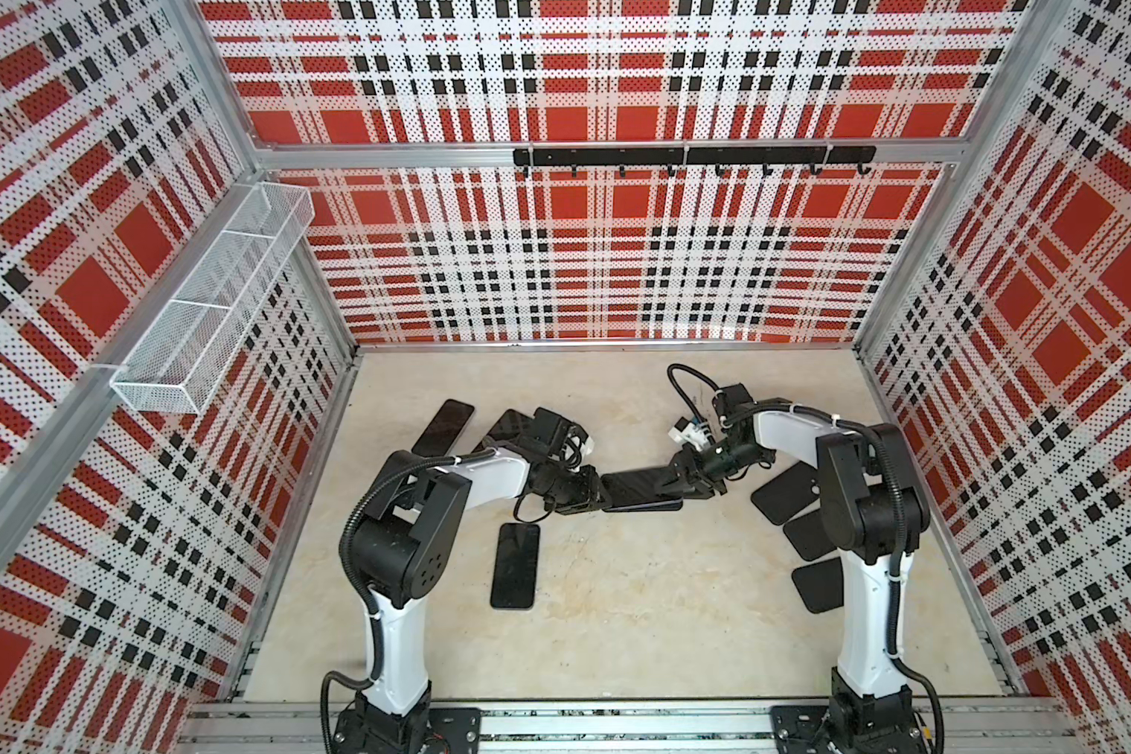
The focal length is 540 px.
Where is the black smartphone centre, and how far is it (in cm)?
(513, 586), 88.3 cm
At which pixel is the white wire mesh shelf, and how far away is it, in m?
(175, 366), 0.692 m
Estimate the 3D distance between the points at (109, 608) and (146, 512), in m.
0.116
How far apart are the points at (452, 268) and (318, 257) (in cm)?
26.0
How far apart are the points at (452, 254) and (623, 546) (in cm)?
65.9
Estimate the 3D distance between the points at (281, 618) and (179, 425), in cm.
33.8
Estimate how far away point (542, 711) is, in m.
0.780
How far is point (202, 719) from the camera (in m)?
0.782
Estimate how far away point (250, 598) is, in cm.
91.8
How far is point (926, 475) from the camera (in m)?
1.065
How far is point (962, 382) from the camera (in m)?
0.964
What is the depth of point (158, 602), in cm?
72.1
